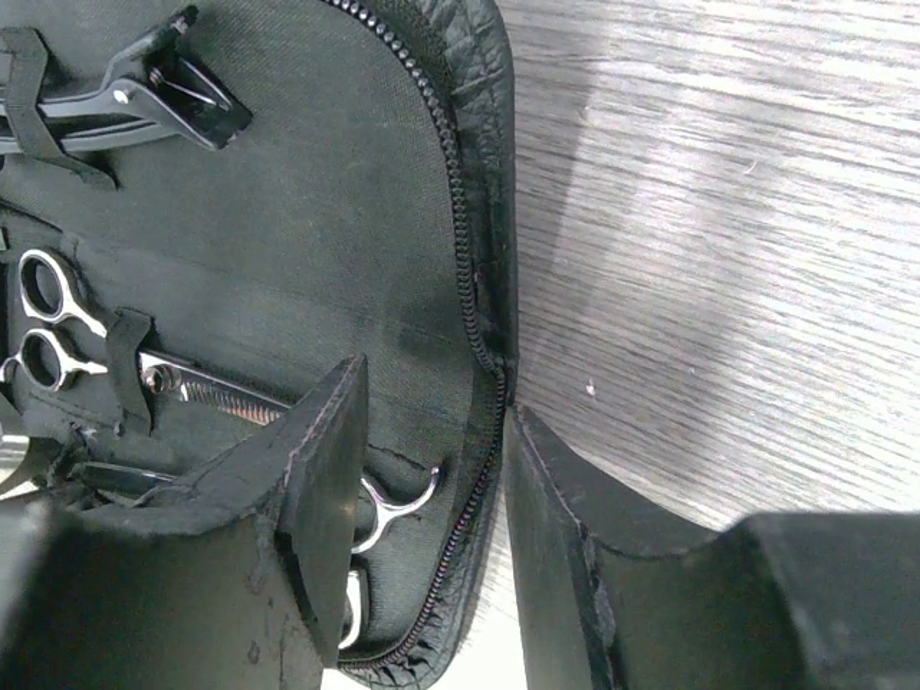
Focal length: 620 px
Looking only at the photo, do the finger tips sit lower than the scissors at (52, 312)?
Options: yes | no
yes
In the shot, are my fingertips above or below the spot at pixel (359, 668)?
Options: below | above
above
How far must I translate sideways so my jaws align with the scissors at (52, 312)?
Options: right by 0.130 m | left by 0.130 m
left by 0.130 m
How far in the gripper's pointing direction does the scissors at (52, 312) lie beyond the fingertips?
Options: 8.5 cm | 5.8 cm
5.8 cm
